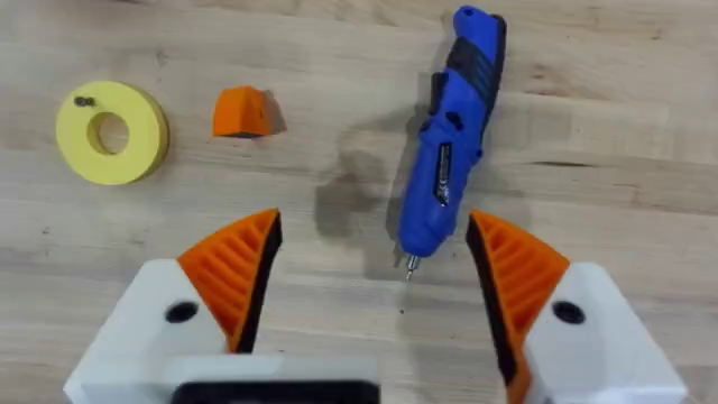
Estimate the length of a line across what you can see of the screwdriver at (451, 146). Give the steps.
Physical size ≈ 5.4 cm
Edge pixels: (420, 138), (482, 154)
Apparent size = sqrt((482 - 420)^2 + (154 - 138)^2) = 64 px
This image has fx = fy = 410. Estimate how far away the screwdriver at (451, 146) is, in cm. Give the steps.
Distance = focal length * physical size / apparent size = 410 * 5.4 / 64 = 34.6 cm
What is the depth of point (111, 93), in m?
0.346
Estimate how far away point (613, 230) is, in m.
0.372
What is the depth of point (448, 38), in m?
0.353
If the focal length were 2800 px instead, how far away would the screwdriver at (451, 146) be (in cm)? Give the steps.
Distance = focal length * physical size / apparent size = 2800 * 5.4 / 64 = 236.3 cm
